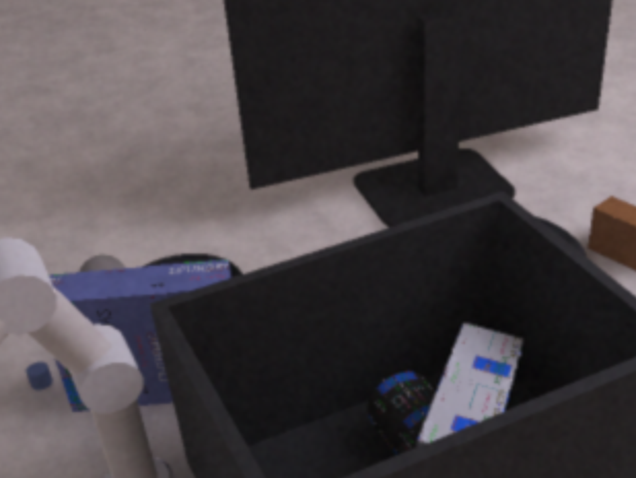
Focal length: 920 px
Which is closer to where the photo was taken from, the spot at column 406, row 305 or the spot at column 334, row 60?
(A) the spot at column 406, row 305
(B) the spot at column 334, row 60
(A) the spot at column 406, row 305

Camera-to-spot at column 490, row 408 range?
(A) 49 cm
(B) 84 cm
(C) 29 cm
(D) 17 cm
(B) 84 cm

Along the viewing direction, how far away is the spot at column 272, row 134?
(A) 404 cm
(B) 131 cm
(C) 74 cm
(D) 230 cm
(B) 131 cm

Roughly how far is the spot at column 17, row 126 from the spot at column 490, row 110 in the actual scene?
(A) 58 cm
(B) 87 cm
(B) 87 cm

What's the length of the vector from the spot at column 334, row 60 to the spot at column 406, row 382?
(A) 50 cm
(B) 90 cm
(A) 50 cm

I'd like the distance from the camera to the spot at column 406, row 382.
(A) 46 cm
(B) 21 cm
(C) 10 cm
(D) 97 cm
(D) 97 cm

